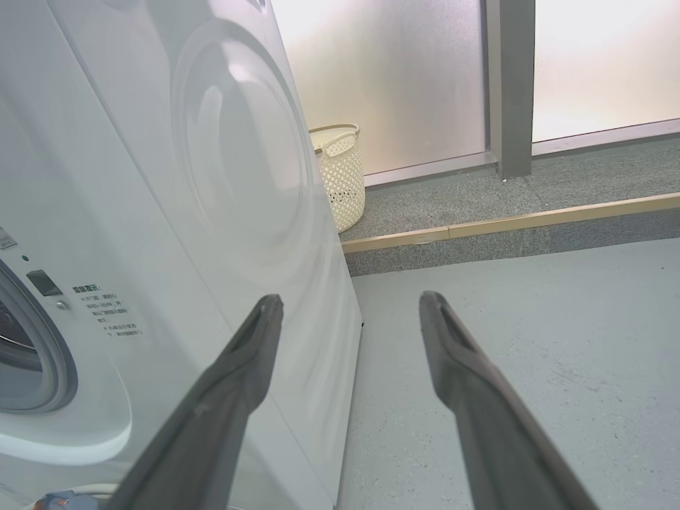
**What distance is the machine at 183,177 from the camera at? In mm, please. No need to be exact.**
287 mm

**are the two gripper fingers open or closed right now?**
They're open, with a clear gap between them.

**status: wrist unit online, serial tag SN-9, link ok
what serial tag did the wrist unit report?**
It reported SN-9.

**Guess how far pixel 35,218 is from the lens. In mm, please. No need to be exact.**
215 mm

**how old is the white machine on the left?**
Can't tell its age from a photo.

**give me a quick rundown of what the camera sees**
A white front-loading machine on the left, a pale grey floor, and a cream perforated basket on a raised grey ledge by frosted panels, with two dark gripper fingers in the foreground.

